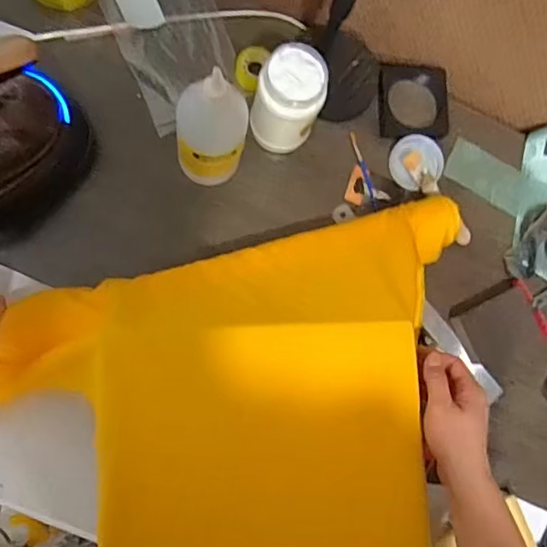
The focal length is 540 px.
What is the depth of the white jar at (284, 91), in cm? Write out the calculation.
Edges: (303, 43), (277, 154)
Physical size ≈ 13.8 cm
Size in the image = √((303 − 277)² + (154 − 43)²) = 114 px
Depth = focal length × physical size ÷ size in the image = 540 × 13.8 ÷ 114 = 65.4 cm
